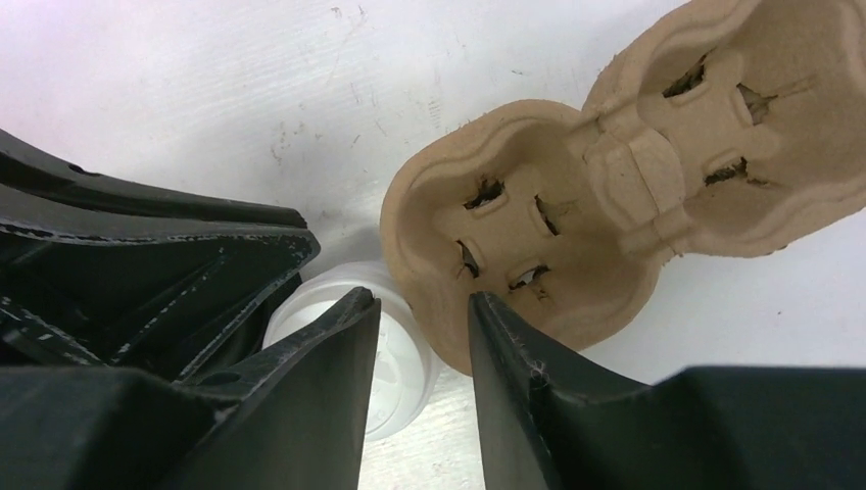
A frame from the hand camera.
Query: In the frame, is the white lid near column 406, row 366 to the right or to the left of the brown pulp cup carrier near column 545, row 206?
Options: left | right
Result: left
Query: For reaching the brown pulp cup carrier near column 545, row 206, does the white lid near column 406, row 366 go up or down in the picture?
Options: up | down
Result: up
